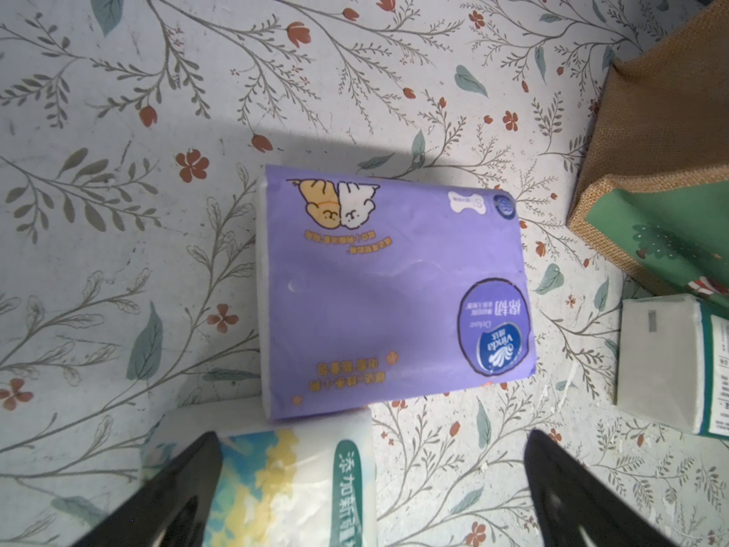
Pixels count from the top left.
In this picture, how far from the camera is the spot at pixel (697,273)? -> around 27.3cm
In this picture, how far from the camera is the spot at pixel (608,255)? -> around 26.6cm
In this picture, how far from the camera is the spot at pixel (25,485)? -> around 13.7cm
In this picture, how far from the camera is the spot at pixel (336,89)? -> around 20.0cm
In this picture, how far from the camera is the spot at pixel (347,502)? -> around 12.2cm
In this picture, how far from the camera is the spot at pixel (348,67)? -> around 20.5cm
